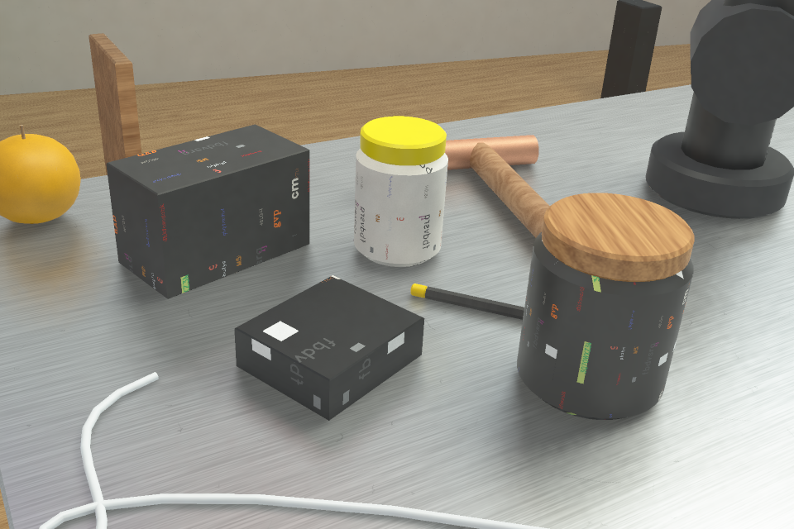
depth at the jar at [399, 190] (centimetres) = 58.2
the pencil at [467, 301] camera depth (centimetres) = 57.0
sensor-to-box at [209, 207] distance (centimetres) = 56.1
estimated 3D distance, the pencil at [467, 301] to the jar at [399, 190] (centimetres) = 8.8
